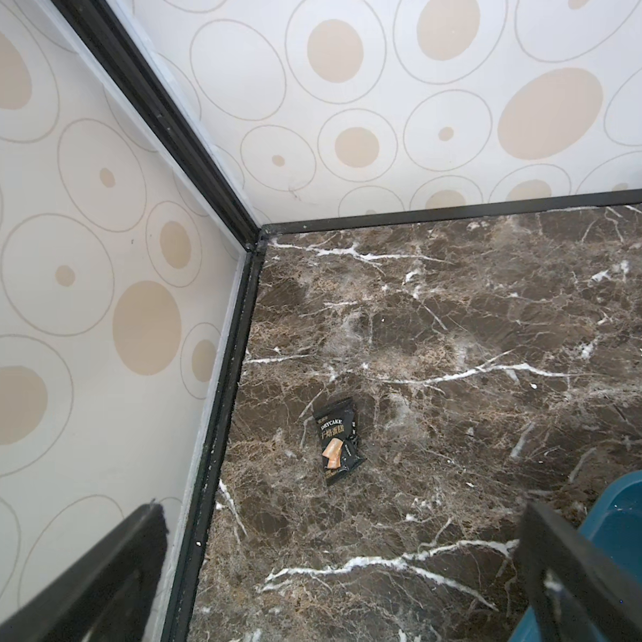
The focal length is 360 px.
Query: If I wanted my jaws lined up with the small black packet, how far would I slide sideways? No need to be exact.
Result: 1cm to the left, approximately.
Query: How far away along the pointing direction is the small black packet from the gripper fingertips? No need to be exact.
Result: 26cm ahead.
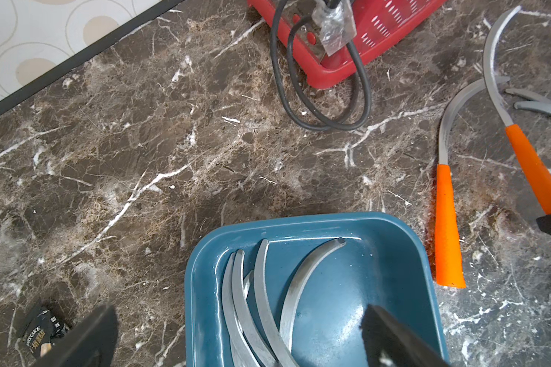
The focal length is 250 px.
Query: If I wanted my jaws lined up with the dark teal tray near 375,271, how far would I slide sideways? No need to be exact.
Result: 17cm to the right, approximately.
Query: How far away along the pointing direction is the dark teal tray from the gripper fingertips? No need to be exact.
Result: 17cm ahead.
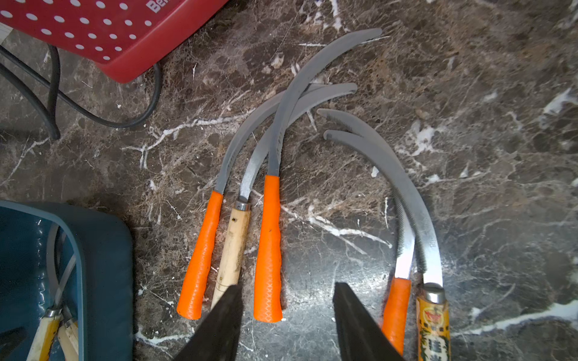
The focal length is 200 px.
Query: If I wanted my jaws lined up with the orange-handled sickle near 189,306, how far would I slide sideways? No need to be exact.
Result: 12cm to the left, approximately.
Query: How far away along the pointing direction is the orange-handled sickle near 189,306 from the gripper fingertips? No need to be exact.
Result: 9cm ahead.
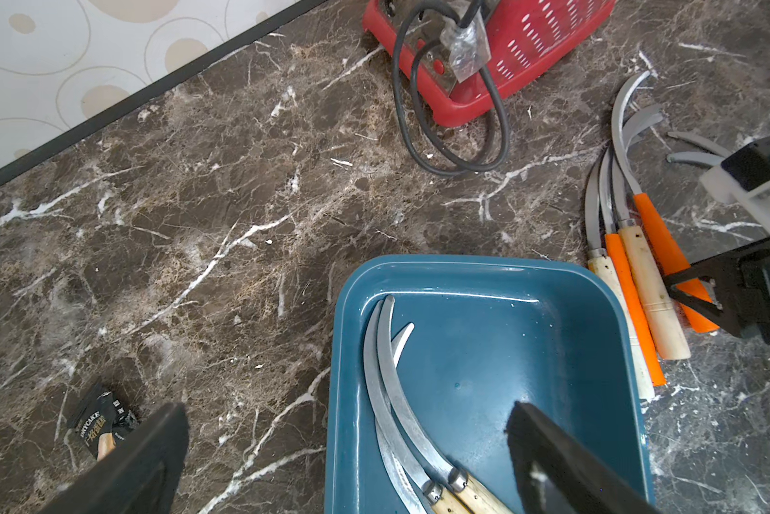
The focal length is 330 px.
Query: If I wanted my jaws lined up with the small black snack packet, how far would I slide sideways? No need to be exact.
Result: 23cm to the left, approximately.
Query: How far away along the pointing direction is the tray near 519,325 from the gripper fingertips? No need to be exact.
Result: 20cm ahead.
